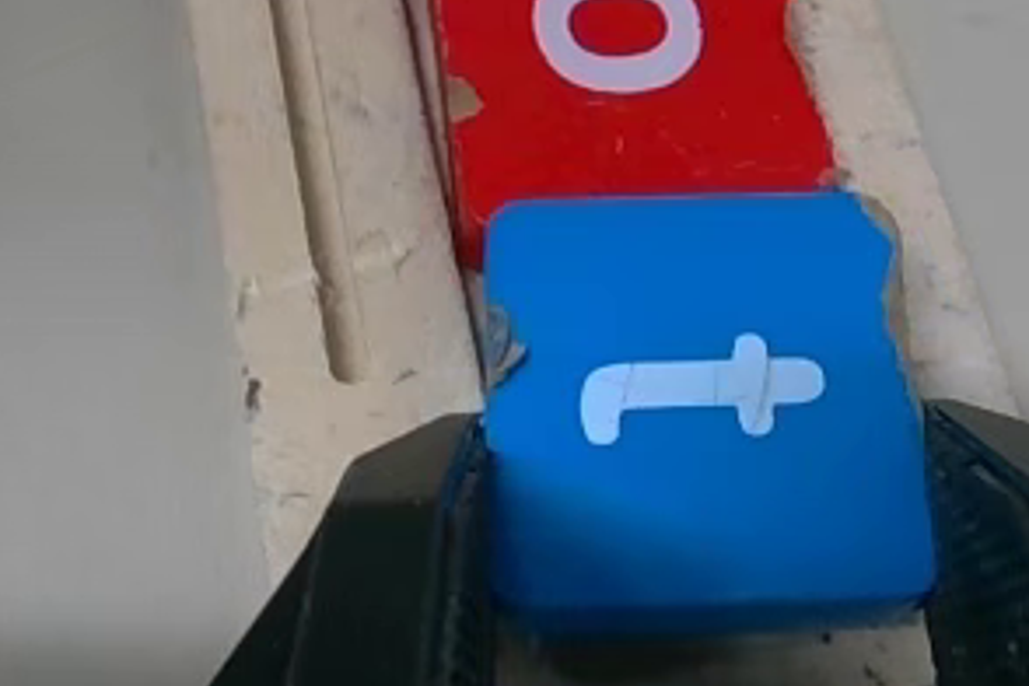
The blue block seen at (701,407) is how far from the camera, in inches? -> Estimated at 3.6 in.
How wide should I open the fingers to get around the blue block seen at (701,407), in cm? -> Something like 2.9 cm.
